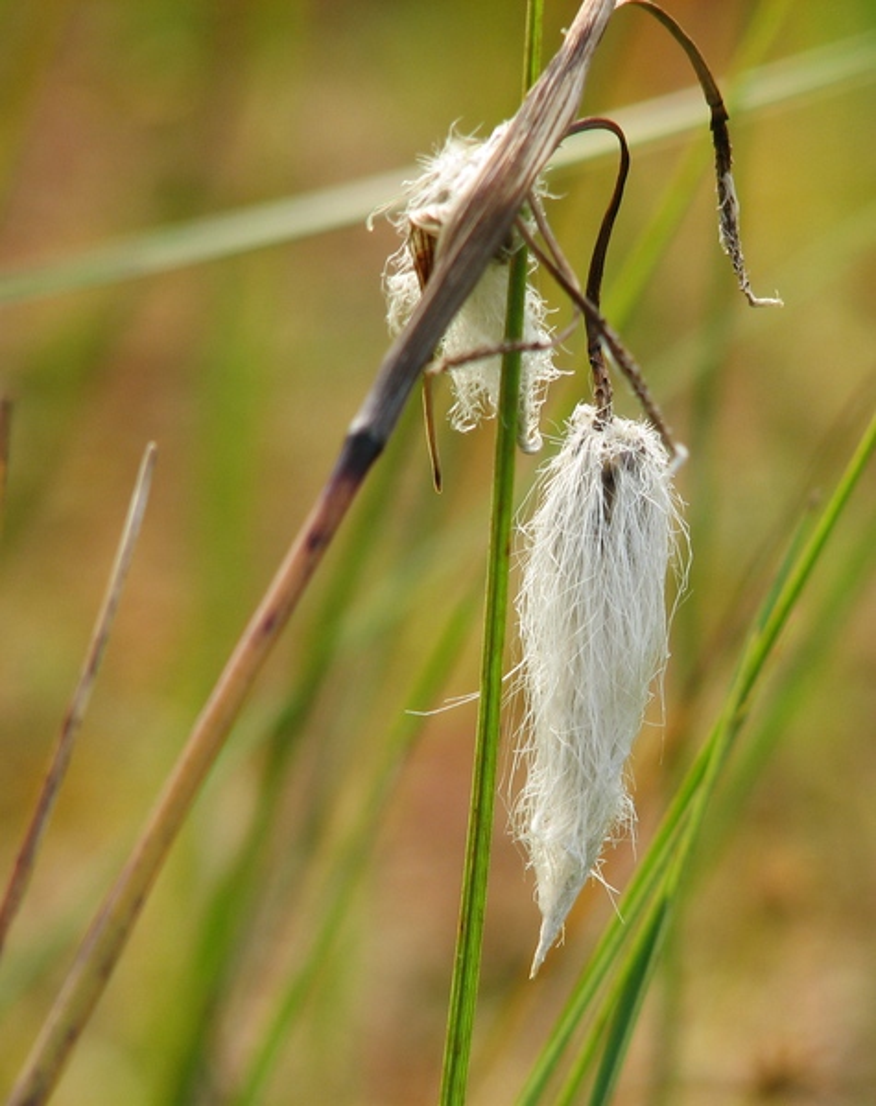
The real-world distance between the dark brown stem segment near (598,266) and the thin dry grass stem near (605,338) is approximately 1 cm.
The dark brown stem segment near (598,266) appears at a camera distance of 13 cm.
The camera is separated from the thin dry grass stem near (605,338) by 13 cm.
